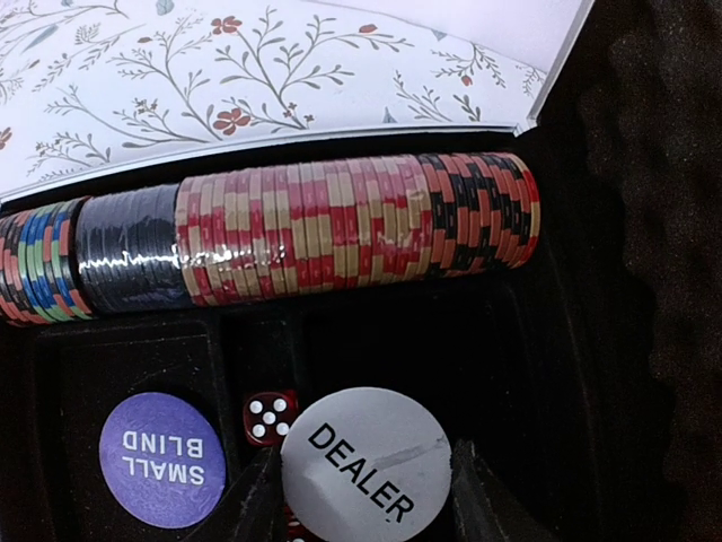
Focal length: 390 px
Which is closest to the camera between pixel column 336, row 188 and pixel column 389, row 33? pixel column 336, row 188
What's the range from the camera to pixel column 45, row 103? In cm, please. ~15.0 cm
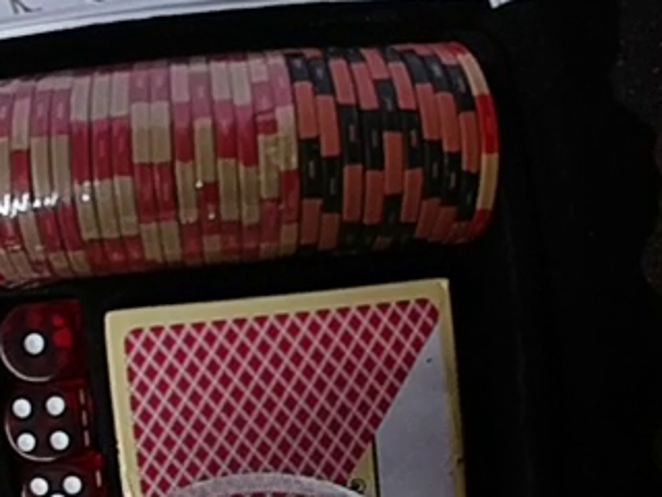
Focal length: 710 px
What's the range from the camera to pixel column 532, row 243? In cm, please. ~12.5 cm
